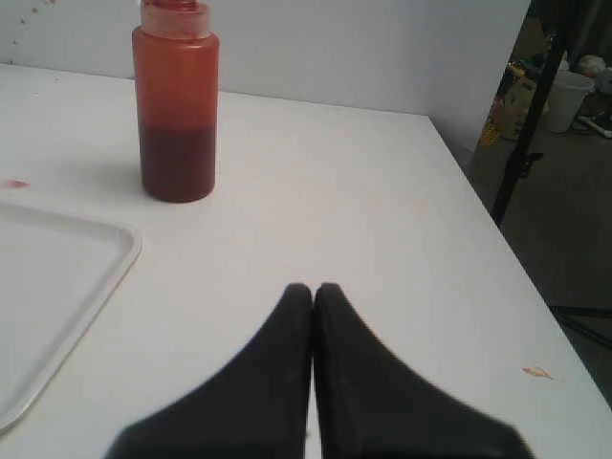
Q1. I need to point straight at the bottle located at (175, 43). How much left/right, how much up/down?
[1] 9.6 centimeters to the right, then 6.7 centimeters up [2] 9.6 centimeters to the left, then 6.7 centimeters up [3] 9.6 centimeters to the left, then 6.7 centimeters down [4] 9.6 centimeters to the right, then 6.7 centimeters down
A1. [2] 9.6 centimeters to the left, then 6.7 centimeters up

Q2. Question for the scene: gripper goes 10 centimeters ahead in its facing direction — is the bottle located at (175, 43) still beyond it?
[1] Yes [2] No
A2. [1] Yes

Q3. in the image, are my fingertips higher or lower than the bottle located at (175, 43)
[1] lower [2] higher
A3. [1] lower

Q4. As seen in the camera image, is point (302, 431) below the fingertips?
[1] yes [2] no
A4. [1] yes

